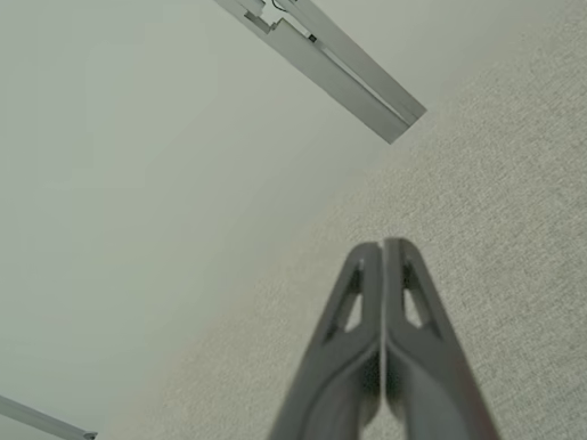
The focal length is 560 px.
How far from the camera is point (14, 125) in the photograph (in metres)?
0.845

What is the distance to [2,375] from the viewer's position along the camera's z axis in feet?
3.948

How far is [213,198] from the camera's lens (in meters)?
0.890

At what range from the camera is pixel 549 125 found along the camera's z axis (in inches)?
11.42

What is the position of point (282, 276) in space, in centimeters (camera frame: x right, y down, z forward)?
(-0.8, 4.9, 48.5)

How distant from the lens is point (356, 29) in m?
0.706

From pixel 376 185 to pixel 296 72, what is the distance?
1.175 feet

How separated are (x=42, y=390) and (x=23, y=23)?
30.93 inches

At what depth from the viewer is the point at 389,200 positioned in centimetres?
39.8

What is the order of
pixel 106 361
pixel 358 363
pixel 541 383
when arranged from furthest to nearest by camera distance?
pixel 106 361 → pixel 541 383 → pixel 358 363

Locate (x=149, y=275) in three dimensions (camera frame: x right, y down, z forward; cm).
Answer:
(-24.2, 9.5, 100.1)

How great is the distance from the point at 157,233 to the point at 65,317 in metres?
0.288

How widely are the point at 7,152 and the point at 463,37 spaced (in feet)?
2.202

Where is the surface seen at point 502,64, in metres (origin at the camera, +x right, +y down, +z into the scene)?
(0.151, -0.113, 0.391)

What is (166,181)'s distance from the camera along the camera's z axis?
876mm

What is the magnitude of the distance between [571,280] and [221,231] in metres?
0.740

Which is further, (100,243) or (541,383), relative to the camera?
(100,243)

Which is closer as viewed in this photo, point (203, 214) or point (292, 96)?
point (292, 96)

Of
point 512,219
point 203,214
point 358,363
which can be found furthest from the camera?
point 203,214

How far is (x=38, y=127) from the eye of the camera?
2.758 feet

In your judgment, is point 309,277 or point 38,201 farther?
point 38,201

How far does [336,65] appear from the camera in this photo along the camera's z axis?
74.1 centimetres

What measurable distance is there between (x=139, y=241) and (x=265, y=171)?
0.838 ft
